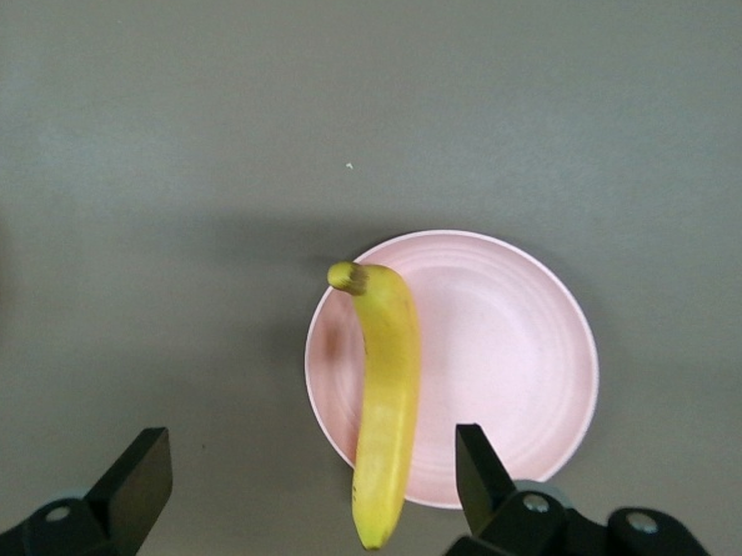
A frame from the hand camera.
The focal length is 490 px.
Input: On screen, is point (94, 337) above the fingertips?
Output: Yes.
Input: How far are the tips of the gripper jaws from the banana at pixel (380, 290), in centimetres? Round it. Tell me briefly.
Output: About 15 cm.
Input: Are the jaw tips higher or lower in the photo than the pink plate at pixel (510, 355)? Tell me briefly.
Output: The jaw tips are lower in the photo.
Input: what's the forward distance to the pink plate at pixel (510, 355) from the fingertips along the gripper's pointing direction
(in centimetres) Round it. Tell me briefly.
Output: About 17 cm.
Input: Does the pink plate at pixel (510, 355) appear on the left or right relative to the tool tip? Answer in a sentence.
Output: For the pink plate at pixel (510, 355), it's right.
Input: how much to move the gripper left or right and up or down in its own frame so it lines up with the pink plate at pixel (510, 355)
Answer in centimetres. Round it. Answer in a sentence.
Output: Move 13 cm to the right and 3 cm down.
